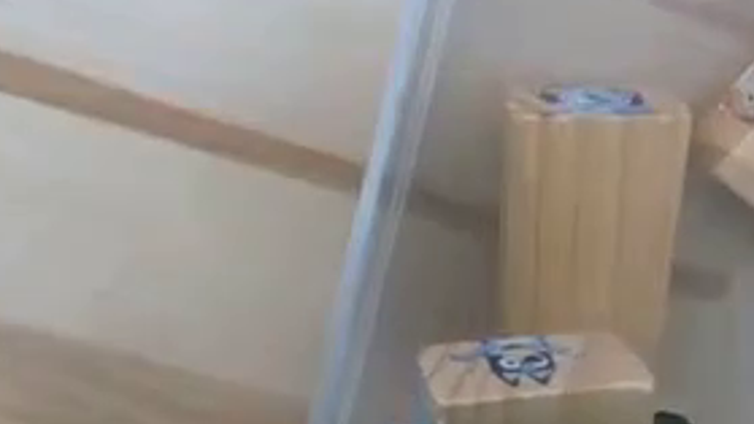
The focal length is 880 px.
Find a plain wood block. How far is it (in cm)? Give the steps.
Position in the image: (595, 157)
Endpoints: (504, 208), (673, 229)
Apparent size = √((673 - 504)² + (229 - 208)²) = 170 px
Actual size ≈ 2.3 cm
Depth = focal length × actual size / apparent size = 880 × 2.3 / 170 = 11.9 cm
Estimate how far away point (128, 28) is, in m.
0.14
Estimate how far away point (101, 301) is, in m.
0.17
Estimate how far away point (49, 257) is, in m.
0.16
